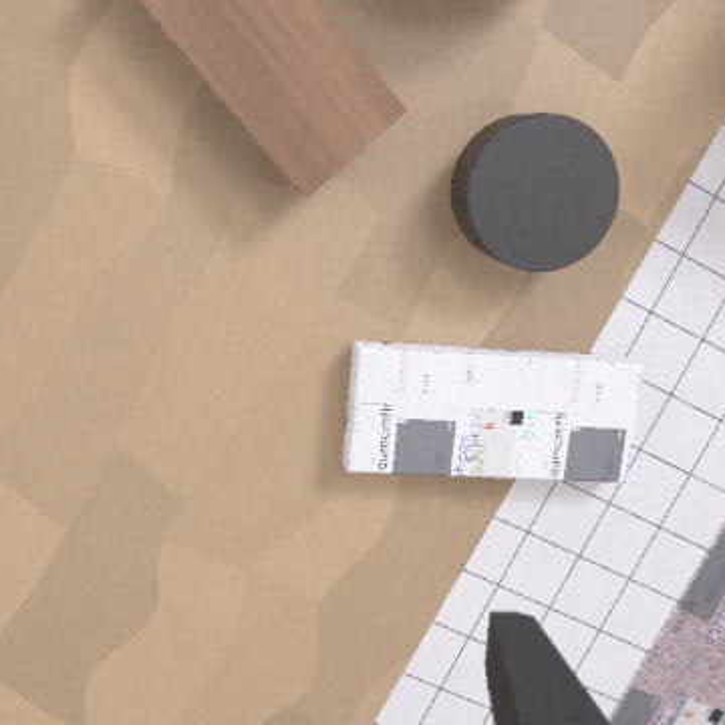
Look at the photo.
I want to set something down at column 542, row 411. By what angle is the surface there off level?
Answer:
0°
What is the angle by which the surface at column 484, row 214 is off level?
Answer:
1°
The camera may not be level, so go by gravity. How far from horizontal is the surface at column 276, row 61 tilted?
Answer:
0°
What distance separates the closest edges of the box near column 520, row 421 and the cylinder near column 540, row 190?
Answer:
2.8 cm
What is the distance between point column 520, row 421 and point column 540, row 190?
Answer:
7.3 cm
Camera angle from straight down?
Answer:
16°
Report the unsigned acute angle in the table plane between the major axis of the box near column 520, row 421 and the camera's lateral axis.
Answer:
5°
